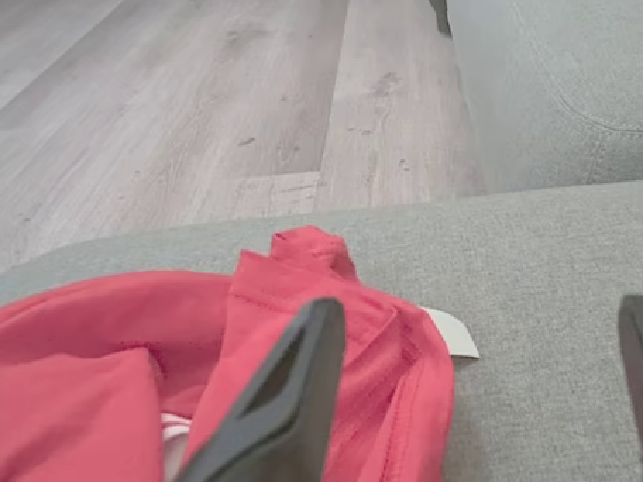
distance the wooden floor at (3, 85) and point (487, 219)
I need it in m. 1.751
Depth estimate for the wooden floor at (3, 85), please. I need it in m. 1.844
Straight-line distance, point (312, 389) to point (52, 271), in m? 0.324
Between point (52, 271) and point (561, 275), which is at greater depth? point (52, 271)
